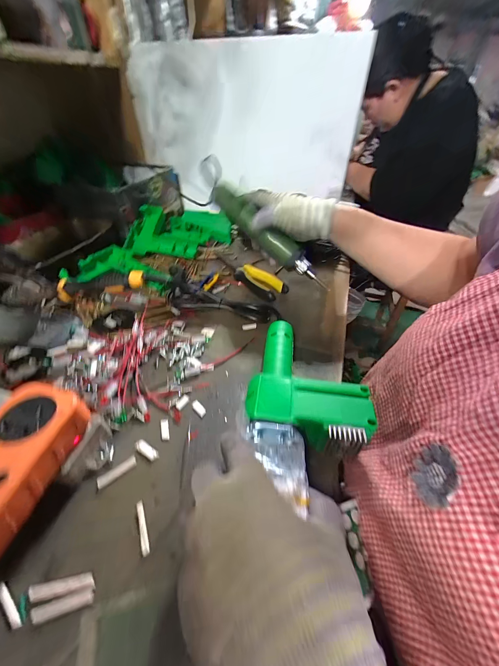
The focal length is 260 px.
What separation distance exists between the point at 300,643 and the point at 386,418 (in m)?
0.179

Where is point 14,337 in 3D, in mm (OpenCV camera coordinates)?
(-308, 6, 342)

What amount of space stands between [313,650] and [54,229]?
647 mm

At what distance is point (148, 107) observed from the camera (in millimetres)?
589

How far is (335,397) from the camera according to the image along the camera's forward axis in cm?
24.1

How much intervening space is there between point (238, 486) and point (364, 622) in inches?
3.18

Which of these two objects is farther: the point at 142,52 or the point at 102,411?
the point at 142,52

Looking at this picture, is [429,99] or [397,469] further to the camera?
[429,99]

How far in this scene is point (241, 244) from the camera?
591mm

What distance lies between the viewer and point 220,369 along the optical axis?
1.080 feet

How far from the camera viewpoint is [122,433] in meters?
0.265

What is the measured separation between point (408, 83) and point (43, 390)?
3.868 ft

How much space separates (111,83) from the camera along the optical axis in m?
0.525

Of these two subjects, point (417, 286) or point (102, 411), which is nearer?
point (102, 411)

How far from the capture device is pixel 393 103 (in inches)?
32.61

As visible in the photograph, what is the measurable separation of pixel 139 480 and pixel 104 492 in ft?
0.094

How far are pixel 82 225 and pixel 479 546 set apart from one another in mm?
700

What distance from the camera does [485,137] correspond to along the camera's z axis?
76.6cm

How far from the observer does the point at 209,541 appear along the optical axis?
14.3 centimetres

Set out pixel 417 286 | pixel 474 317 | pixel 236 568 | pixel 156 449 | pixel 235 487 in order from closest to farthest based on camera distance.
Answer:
pixel 236 568
pixel 235 487
pixel 474 317
pixel 156 449
pixel 417 286

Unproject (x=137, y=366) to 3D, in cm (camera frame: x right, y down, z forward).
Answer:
(-14.1, 4.2, 32.8)

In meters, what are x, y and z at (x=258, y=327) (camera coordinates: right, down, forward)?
(0.013, -0.008, 0.387)

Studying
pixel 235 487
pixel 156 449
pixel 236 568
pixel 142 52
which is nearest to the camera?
pixel 236 568
